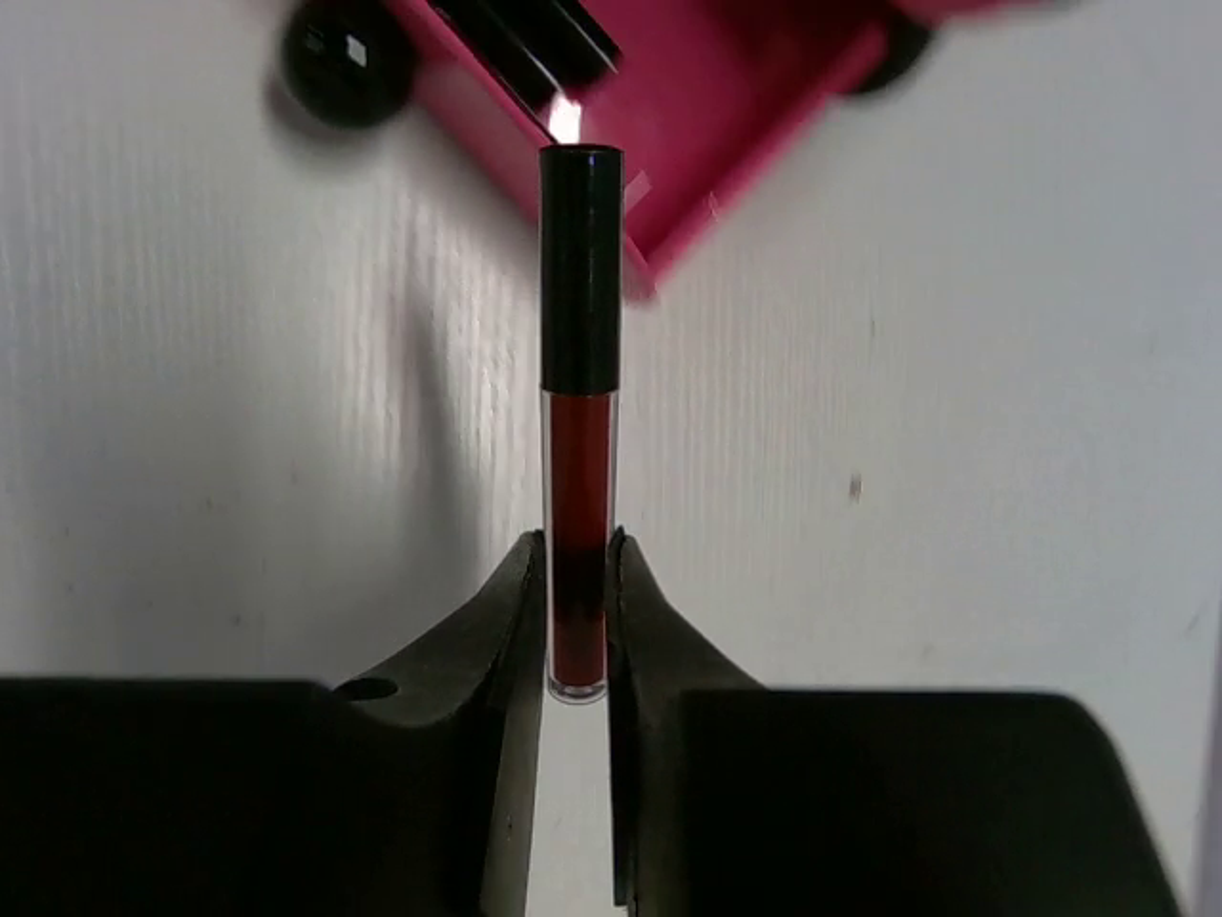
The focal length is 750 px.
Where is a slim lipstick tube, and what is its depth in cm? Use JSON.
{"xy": [583, 176], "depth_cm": 10.7}
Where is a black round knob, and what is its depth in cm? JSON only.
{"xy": [346, 52], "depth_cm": 16.9}
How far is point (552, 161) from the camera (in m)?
0.107
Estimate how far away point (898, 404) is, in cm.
26.5
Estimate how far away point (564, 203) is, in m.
0.109
